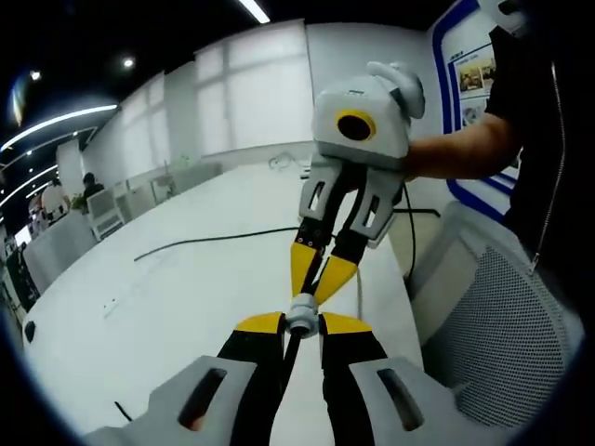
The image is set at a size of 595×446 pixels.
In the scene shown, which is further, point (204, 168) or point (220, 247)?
point (204, 168)

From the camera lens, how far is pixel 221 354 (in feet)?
0.202

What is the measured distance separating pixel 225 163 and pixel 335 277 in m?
2.750

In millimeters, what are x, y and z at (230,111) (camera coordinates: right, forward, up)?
(-936, 2183, 1509)

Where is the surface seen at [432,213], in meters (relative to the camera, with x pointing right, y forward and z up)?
(1.793, 2.235, 0.166)

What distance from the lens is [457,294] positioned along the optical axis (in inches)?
7.88

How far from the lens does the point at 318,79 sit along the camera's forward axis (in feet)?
6.009

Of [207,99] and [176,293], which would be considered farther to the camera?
[207,99]

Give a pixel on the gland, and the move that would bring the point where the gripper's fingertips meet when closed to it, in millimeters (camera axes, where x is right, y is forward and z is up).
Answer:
(301, 316), offset (-3, -4, 3)

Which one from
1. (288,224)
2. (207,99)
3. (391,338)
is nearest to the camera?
(391,338)

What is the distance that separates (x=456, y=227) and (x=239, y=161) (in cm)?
262.2

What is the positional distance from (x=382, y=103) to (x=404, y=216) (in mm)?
2556

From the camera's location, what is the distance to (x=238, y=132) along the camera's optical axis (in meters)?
2.300

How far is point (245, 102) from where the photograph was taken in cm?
210.6

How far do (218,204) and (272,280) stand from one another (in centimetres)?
60.8

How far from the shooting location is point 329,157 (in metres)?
0.166

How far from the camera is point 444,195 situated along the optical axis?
6.843ft

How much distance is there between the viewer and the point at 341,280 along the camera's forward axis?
138 millimetres

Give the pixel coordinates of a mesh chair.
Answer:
(502,325)
